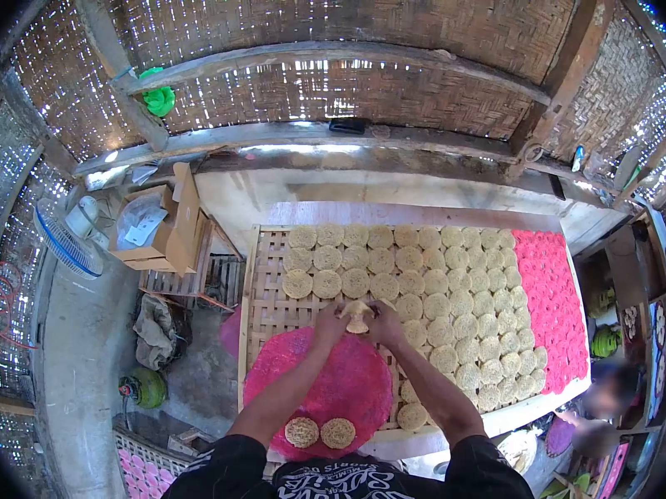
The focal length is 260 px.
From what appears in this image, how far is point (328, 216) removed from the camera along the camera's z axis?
77.7 centimetres

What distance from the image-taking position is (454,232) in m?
0.731

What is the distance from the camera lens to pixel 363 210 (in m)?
0.790

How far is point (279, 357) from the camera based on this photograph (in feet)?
1.850

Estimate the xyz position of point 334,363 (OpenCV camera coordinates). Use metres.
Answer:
(0.003, 0.271, 0.569)

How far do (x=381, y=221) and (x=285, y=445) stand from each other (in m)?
0.676

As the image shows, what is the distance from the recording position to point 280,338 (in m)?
0.584

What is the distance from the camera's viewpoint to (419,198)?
0.900 metres

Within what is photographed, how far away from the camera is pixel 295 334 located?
58.9 centimetres

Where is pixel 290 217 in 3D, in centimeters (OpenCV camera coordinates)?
(-13.2, -9.9, 77.7)

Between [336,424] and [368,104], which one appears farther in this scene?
[368,104]

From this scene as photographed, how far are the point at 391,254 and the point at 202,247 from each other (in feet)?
2.466

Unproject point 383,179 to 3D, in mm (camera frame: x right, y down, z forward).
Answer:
(171, -237, 832)

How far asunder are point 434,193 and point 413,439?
807 mm

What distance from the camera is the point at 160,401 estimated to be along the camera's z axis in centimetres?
95.6

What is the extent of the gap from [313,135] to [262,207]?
37.6cm

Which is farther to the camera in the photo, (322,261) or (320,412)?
(322,261)

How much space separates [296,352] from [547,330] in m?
0.771

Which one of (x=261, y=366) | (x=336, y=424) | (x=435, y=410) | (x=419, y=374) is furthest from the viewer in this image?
(x=261, y=366)

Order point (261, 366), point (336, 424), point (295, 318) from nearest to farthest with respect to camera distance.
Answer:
point (336, 424)
point (261, 366)
point (295, 318)

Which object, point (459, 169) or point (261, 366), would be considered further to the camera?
point (459, 169)

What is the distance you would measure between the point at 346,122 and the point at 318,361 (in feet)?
2.180

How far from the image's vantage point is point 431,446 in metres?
0.480
